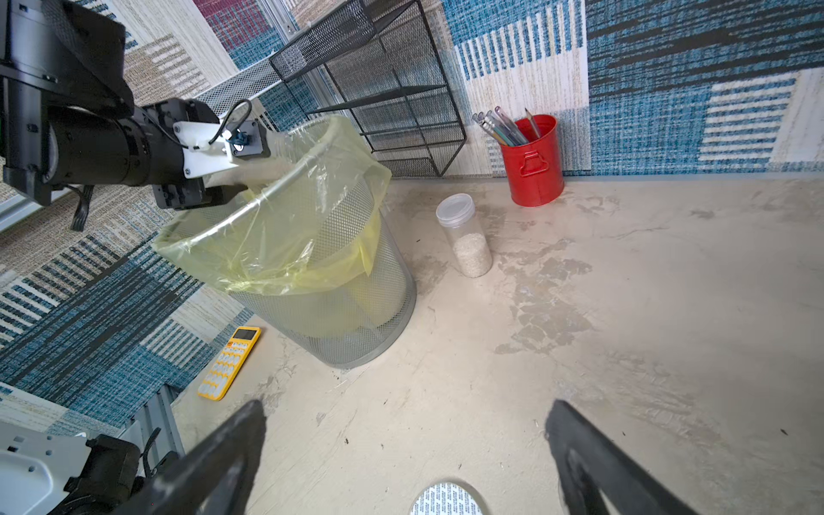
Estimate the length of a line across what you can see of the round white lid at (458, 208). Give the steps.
Actual size ≈ 5.4 cm
Edge pixels: (438, 219), (473, 201)
Size in pixels = √((473 − 438)² + (219 − 201)²) = 39 px
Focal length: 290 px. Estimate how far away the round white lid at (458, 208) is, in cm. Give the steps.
Depth = focal length × actual size ÷ size in pixels = 290 × 5.4 ÷ 39 = 40.2 cm
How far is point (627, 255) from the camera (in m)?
0.384
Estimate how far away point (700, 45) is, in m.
0.362
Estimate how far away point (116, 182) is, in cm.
25.9
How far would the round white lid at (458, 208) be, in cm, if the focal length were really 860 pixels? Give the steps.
Depth = focal length × actual size ÷ size in pixels = 860 × 5.4 ÷ 39 = 119.1 cm
